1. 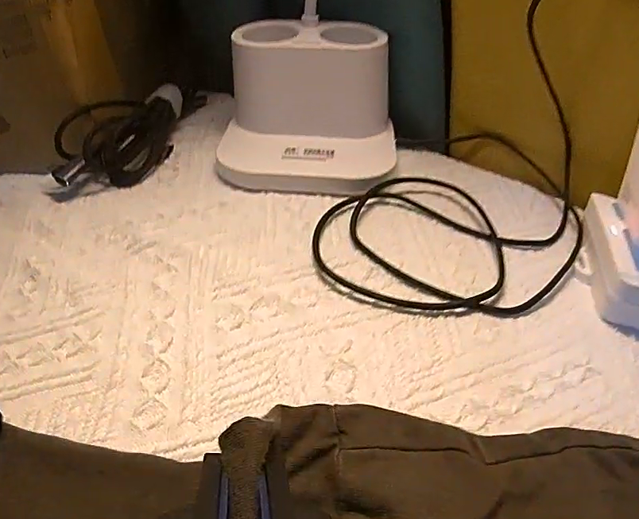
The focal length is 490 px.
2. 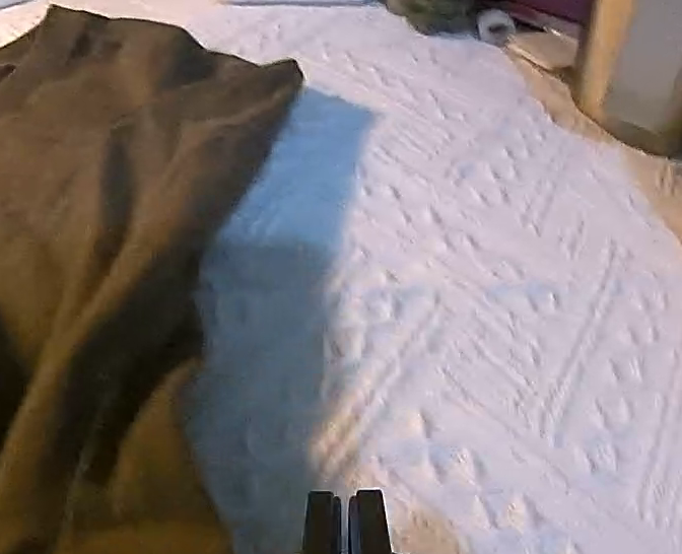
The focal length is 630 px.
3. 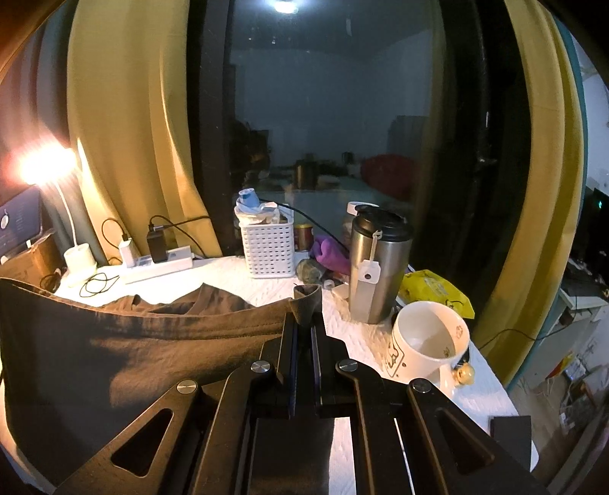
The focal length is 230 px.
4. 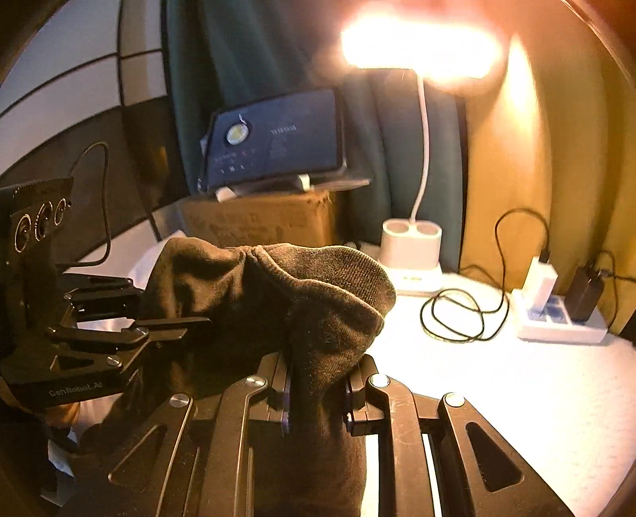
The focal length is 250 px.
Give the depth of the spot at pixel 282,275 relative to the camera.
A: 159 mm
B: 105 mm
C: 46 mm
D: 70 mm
B
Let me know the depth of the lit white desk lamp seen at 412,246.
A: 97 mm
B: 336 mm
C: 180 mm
B
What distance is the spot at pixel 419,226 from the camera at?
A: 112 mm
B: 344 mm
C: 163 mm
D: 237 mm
B
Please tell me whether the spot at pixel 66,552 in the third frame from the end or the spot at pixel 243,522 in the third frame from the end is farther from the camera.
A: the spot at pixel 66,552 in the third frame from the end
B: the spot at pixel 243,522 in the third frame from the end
B
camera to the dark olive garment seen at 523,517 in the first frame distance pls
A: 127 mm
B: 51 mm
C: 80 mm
A
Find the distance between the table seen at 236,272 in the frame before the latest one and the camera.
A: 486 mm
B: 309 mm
A
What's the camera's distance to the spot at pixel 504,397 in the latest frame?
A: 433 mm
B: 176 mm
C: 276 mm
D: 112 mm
B
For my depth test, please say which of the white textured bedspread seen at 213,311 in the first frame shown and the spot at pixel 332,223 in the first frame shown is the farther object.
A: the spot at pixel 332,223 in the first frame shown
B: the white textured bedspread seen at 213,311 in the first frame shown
A
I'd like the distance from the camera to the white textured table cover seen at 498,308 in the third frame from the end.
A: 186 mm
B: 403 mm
A
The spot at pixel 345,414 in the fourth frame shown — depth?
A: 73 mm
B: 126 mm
A
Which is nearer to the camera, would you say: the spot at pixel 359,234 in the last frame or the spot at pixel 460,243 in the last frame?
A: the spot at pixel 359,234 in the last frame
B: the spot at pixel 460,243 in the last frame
B
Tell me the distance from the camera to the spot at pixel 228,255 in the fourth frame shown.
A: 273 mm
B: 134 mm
B
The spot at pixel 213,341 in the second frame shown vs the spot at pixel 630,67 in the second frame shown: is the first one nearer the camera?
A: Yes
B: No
A
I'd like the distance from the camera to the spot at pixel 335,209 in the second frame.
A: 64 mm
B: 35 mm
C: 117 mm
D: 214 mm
D
